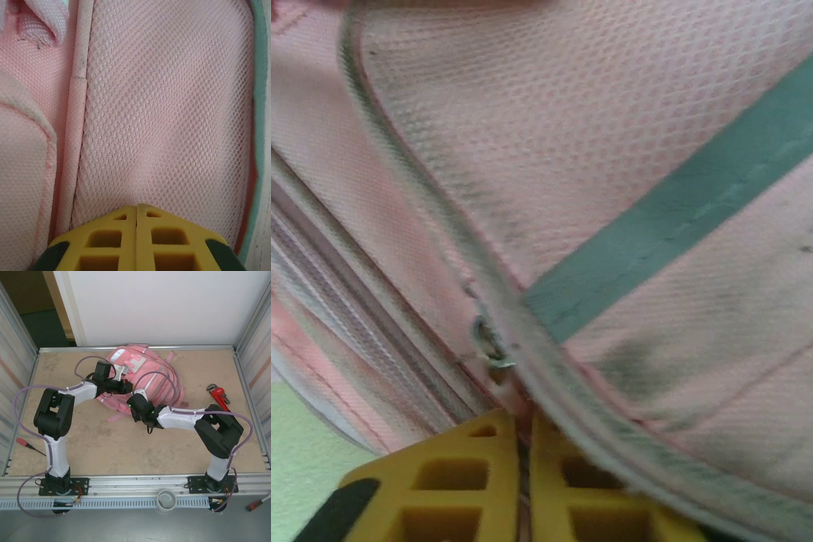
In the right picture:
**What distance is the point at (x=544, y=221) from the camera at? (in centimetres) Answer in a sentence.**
Along the camera's viewing axis, the point at (x=544, y=221) is 6.3 cm out.

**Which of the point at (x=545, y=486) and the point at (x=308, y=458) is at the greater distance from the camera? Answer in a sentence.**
Looking at the point at (x=545, y=486) and the point at (x=308, y=458), the one further back is the point at (x=308, y=458).

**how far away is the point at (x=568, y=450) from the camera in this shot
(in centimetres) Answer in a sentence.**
The distance between the camera and the point at (x=568, y=450) comes out to 7.3 cm.

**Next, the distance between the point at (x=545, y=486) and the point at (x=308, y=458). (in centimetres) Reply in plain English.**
Straight-line distance, the point at (x=545, y=486) to the point at (x=308, y=458): 10.5 cm.

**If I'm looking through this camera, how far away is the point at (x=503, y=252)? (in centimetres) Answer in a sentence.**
Measured from the camera, the point at (x=503, y=252) is 6.4 cm away.

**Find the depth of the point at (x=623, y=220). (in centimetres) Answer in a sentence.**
The z-distance from the camera to the point at (x=623, y=220) is 6.2 cm.

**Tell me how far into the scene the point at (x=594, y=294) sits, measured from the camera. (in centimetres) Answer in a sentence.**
The camera sees the point at (x=594, y=294) at a depth of 6.1 cm.

